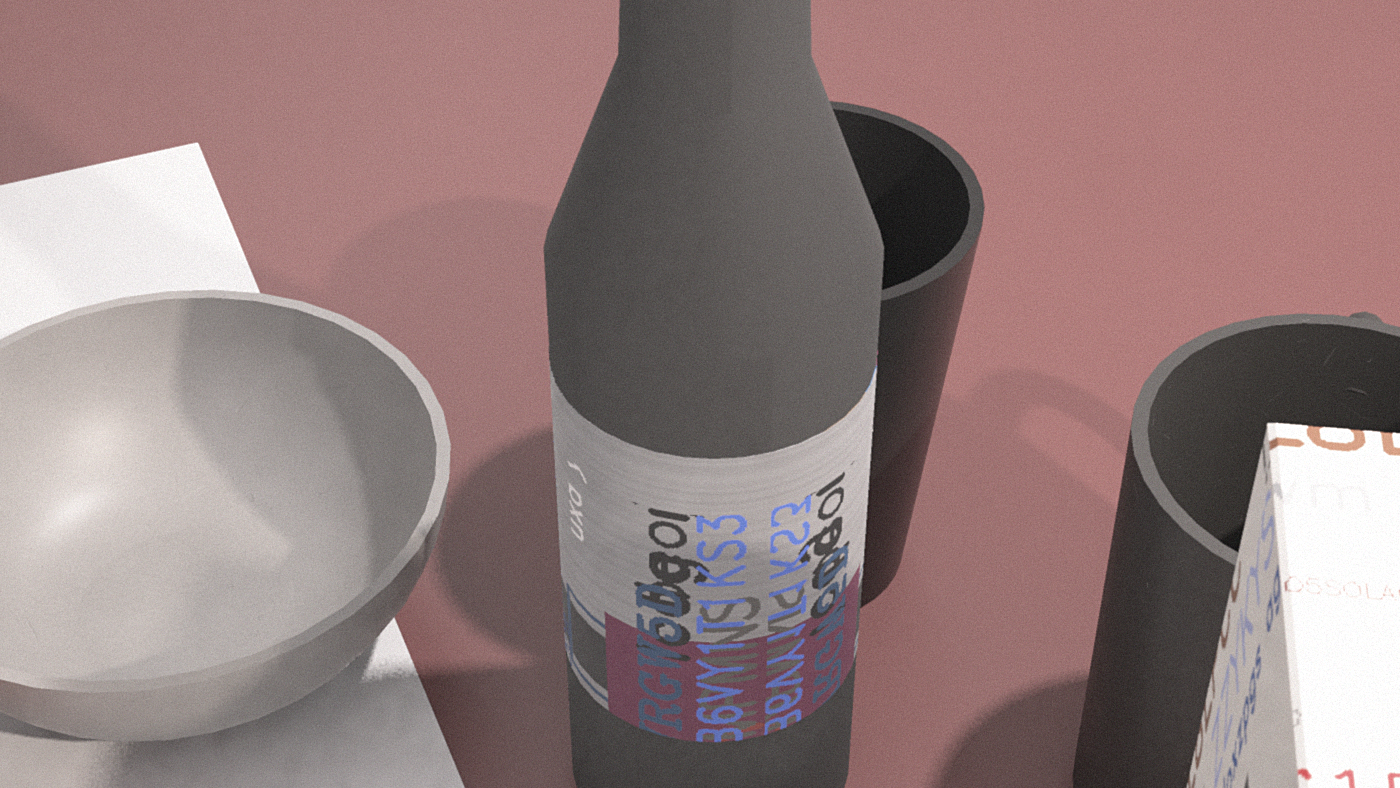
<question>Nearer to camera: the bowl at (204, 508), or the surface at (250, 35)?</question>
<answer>bowl at (204, 508)</answer>
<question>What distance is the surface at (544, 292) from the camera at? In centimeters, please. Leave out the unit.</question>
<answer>61.2</answer>
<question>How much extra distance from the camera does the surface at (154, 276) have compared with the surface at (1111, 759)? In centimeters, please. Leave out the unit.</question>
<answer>16.1</answer>
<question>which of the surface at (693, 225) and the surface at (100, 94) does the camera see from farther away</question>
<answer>surface at (100, 94)</answer>
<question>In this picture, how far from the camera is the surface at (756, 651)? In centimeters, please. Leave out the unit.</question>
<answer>42.8</answer>
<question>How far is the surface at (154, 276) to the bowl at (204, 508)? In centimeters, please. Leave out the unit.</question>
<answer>9.9</answer>
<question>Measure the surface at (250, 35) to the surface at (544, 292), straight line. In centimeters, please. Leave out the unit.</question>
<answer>16.1</answer>
